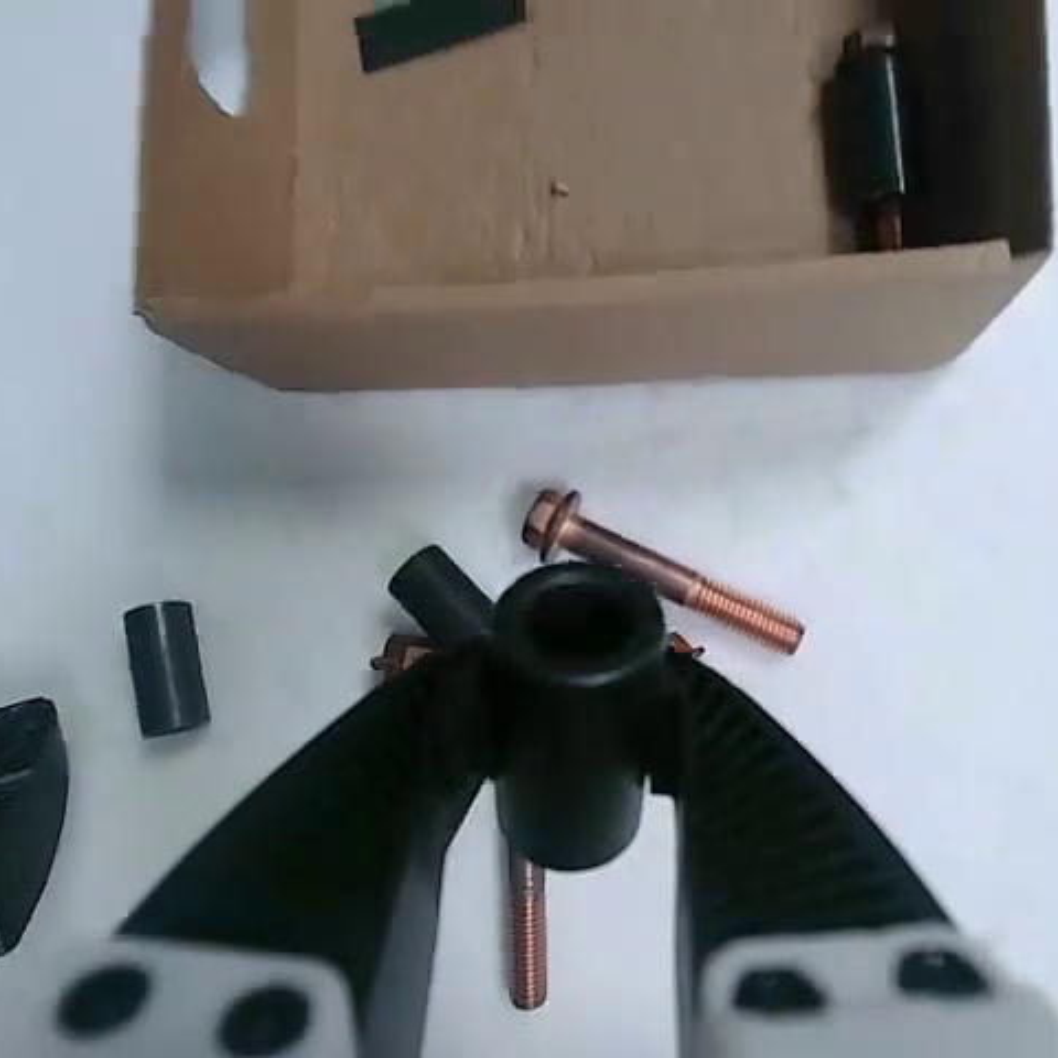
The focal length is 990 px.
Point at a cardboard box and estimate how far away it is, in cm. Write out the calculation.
Position in the image: (543, 320)
Edge pixels: (139, 196), (1050, 196)
Size in the image = 1050 - 139 = 911 px
Actual size ≈ 19.7 cm
Depth = focal length * actual size / size in the image = 990 * 19.7 / 911 = 21.4 cm
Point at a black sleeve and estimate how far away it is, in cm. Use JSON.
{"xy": [574, 715], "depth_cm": 11.8}
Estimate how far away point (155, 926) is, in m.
0.082
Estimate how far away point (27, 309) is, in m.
0.301
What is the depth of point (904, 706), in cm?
24.4
